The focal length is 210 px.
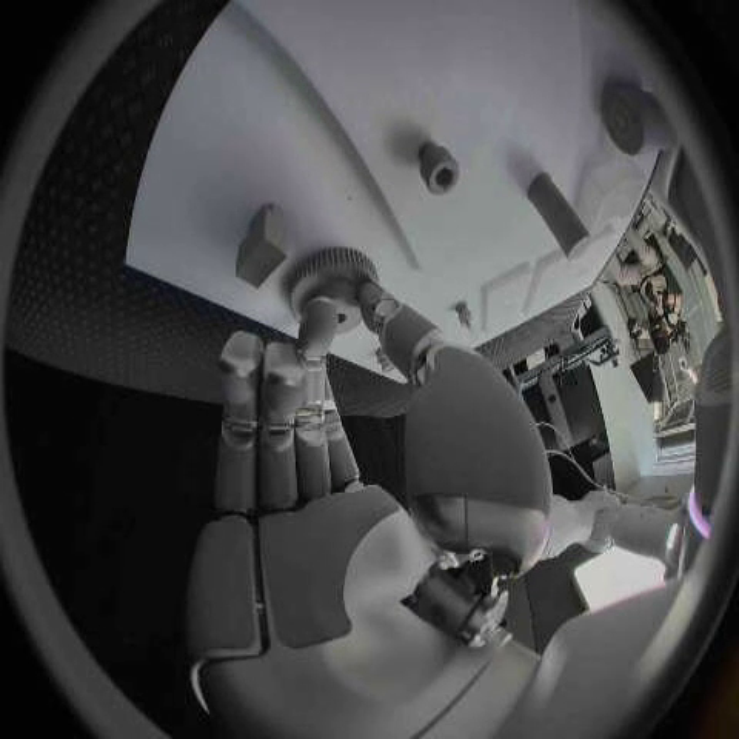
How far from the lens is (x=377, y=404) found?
50.0 cm

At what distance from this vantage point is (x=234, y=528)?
2.38 inches

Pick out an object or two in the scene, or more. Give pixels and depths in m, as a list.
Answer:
- gear (328, 277): 0.109 m
- small grey wedge-shaped block (259, 247): 0.067 m
- short round grey peg (438, 165): 0.053 m

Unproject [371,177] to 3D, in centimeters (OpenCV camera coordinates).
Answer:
(0.4, -6.9, 7.8)

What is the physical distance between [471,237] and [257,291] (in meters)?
0.134

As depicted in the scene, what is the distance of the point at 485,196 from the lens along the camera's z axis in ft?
0.262

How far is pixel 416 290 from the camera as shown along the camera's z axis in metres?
0.158

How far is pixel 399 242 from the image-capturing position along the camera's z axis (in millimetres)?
115

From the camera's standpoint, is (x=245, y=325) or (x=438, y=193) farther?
(x=245, y=325)

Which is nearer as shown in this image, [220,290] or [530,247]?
[220,290]

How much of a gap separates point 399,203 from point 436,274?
2.31 inches

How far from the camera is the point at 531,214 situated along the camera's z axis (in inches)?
3.86

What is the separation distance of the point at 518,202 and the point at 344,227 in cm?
9.9

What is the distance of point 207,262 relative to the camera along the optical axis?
0.283 ft

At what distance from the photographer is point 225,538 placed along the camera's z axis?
0.056m

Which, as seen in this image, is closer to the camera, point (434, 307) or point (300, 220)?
point (300, 220)

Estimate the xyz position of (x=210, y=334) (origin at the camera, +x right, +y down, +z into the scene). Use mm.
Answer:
(-122, -22, 138)

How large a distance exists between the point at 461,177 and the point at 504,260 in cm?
10.3
